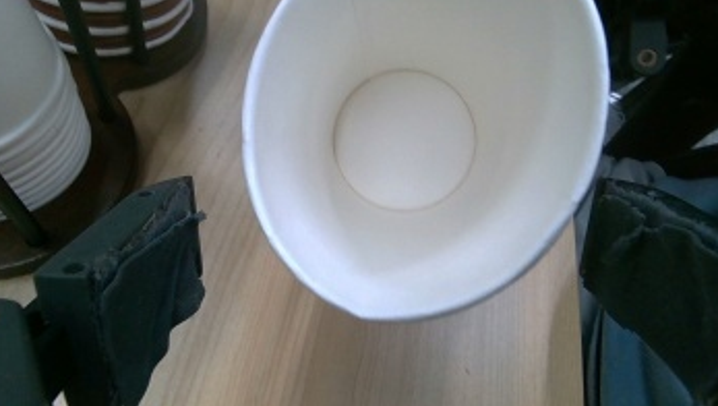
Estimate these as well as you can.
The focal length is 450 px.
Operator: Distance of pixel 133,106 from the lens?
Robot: 22 centimeters
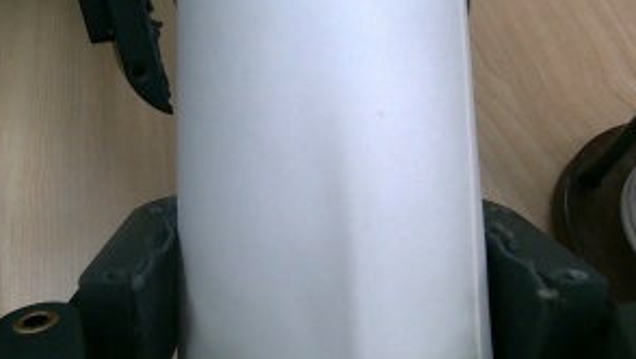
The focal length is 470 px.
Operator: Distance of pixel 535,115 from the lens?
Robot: 23 centimeters
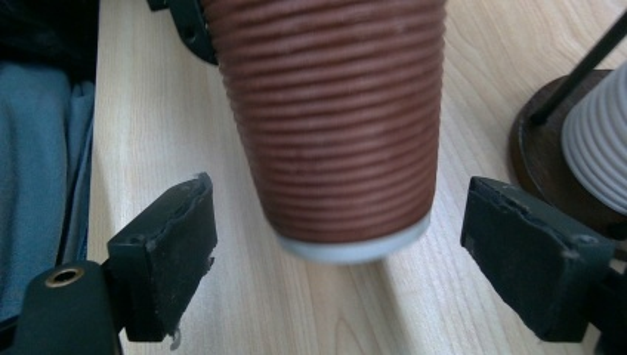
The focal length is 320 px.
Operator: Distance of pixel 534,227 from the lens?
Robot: 7 centimeters
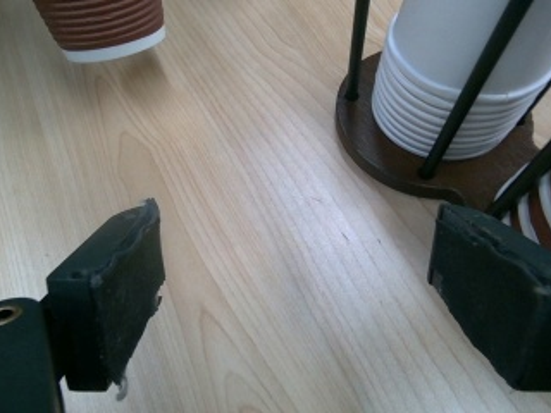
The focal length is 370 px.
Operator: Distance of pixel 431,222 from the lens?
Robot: 19 centimeters
